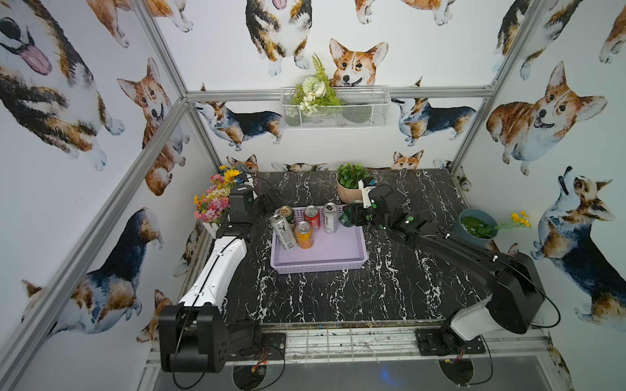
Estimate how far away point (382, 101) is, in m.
0.959
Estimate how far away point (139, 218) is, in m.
0.707
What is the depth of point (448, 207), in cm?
110.1
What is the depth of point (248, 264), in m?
0.931
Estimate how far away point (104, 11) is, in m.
0.618
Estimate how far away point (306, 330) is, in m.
0.788
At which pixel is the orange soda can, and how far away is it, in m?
(304, 233), 0.895 m
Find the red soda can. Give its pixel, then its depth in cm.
(311, 215), 94.3 cm
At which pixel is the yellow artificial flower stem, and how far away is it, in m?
(517, 219), 0.825 m
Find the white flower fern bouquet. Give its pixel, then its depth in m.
(316, 91), 0.789 m
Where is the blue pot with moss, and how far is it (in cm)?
(491, 224), 91.5 cm
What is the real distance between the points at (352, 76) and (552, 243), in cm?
85.5
